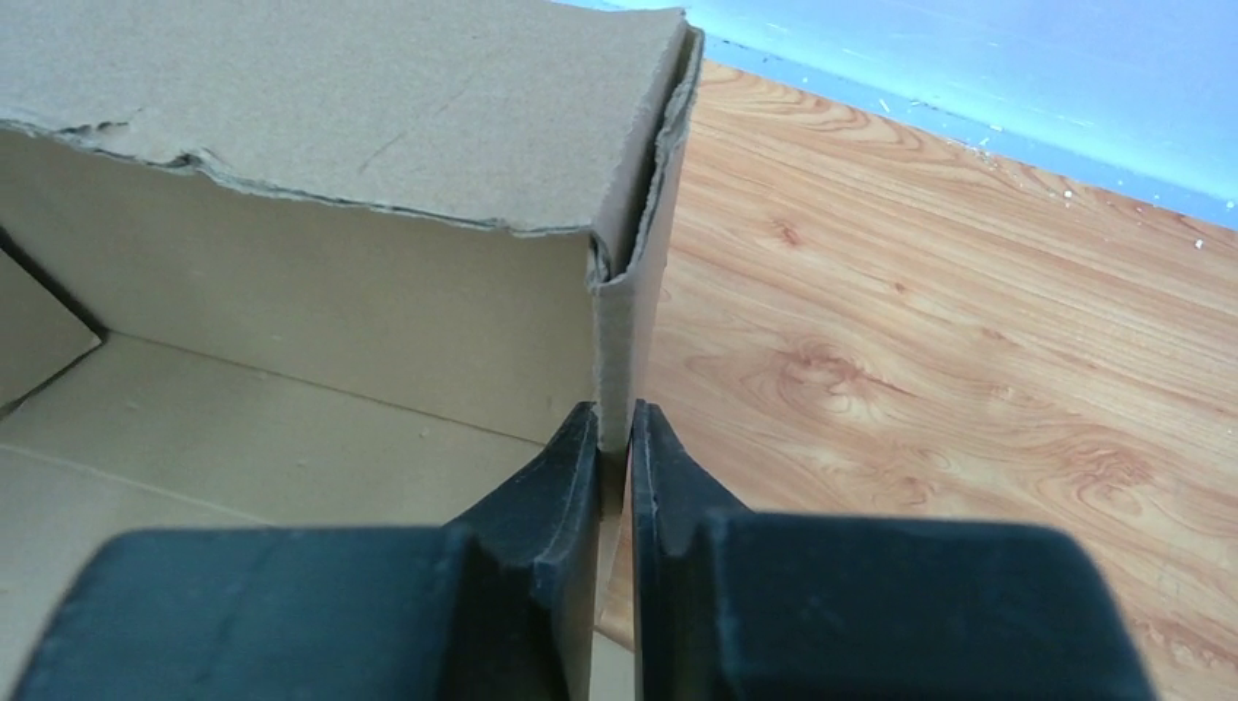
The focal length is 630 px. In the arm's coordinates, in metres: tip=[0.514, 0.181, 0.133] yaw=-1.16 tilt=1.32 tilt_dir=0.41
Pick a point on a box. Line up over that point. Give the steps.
Box: at (298, 378)
Spot straight below the gripper: (599, 511)
Offset right in the picture: about -0.131 m
Offset up in the picture: about 0.056 m
Picture right, in the arm's axes = (cos(yaw), sin(yaw)) = (cos(-1.16), sin(-1.16)) = (0.399, -0.917)
Picture up, in the arm's axes = (-sin(yaw), cos(yaw)) = (0.917, 0.399)
Move = offset right * picture right + offset up * picture up = -0.131 * (0.399, -0.917) + 0.056 * (0.917, 0.399) = (-0.001, 0.142) m
Target = tip + move = (0.514, 0.181) + (-0.001, 0.142) = (0.513, 0.323) m
Length of the move = sqrt((-0.001)^2 + 0.142^2) = 0.142 m
Already lined up (within 0.02 m)? 0.142 >= 0.02, so no
